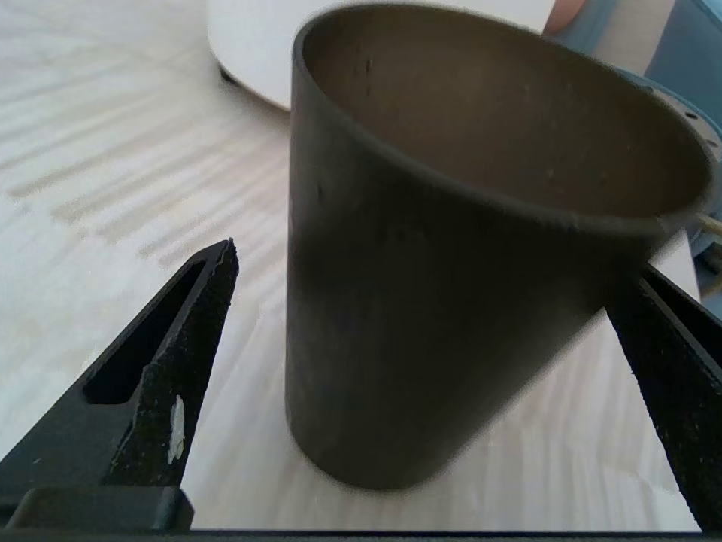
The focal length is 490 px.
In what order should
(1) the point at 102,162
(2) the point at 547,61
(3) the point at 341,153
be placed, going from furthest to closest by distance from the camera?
1. (1) the point at 102,162
2. (2) the point at 547,61
3. (3) the point at 341,153

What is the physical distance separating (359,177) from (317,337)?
4.7 centimetres

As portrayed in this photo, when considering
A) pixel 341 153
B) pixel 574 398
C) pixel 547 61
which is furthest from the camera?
pixel 574 398

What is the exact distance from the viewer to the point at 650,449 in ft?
0.587

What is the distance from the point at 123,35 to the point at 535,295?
37.9 cm

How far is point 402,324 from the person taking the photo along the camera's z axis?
91 mm

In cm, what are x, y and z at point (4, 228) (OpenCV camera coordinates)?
(-14.4, -1.7, 20.2)

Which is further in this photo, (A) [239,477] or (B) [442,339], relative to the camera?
(A) [239,477]

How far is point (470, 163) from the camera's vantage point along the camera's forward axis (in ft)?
0.427

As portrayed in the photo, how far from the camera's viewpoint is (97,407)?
0.077 meters

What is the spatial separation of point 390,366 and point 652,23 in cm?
124.9

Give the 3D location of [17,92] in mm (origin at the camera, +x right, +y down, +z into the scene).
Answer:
(-190, -99, 278)

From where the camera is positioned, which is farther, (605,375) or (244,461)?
(605,375)

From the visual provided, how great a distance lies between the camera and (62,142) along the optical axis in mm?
251

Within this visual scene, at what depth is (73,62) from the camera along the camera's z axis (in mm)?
315

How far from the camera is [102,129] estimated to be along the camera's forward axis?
26.6cm

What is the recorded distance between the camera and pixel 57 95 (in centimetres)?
28.3

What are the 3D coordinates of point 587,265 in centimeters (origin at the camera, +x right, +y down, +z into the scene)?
(3.5, -0.1, 7.4)

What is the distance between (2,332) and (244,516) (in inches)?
4.09

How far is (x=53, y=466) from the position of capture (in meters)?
0.067

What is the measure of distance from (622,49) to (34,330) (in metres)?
1.265

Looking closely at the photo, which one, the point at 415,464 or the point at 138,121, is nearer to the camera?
the point at 415,464

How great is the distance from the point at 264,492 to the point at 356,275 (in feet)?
0.291
